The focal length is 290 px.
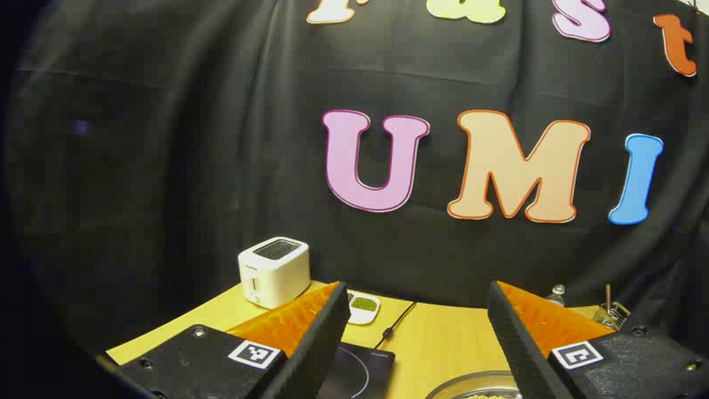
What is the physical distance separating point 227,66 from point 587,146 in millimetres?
1098

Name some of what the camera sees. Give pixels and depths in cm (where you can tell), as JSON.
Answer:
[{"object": "small divided dish", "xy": [365, 307], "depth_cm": 74.5}, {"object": "wooden table", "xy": [432, 350], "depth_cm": 56.9}, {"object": "pot", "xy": [471, 388]}, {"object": "white toaster", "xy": [274, 270], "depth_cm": 66.6}, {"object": "black induction cooktop", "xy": [349, 394]}]

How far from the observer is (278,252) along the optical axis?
750 millimetres

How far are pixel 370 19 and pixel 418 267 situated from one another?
819mm

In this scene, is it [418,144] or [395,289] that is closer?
[418,144]

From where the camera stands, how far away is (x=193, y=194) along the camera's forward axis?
2.812 feet

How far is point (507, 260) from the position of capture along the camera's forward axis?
0.650 m

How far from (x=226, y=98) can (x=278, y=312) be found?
92.6 cm

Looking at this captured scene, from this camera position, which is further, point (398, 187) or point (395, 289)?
point (395, 289)

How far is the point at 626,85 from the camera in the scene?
387mm

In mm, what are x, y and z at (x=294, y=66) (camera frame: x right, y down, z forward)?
(-215, -465, 800)

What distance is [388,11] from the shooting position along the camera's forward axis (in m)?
0.628

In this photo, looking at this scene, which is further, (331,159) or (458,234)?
(331,159)

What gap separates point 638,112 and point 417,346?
0.865 m

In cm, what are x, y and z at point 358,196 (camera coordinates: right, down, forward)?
(1.2, -0.9, 78.5)

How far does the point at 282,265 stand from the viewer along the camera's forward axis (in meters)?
0.697

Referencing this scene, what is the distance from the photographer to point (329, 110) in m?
0.767

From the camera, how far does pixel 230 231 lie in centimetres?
97.5
